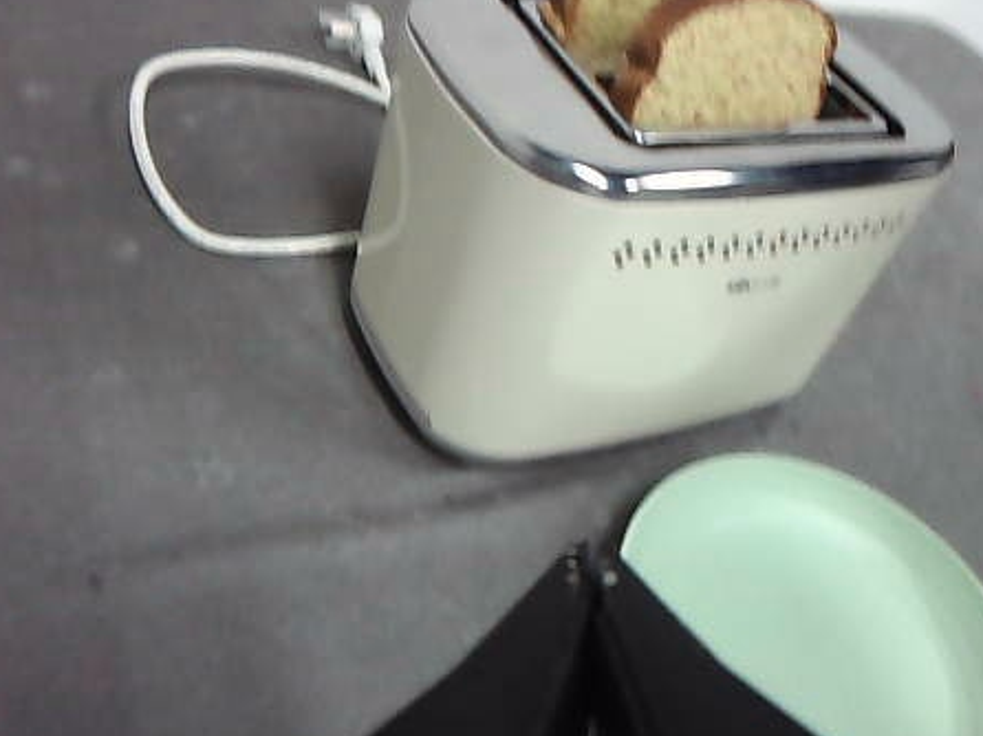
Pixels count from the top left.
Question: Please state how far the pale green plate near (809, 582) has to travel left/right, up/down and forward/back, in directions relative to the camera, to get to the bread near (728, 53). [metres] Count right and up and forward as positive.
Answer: [-0.050, +0.230, -0.079]

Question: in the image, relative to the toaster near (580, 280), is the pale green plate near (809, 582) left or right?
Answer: right

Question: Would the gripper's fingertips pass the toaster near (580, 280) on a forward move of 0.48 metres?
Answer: Yes.

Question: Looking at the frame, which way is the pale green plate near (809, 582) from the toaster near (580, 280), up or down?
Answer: down

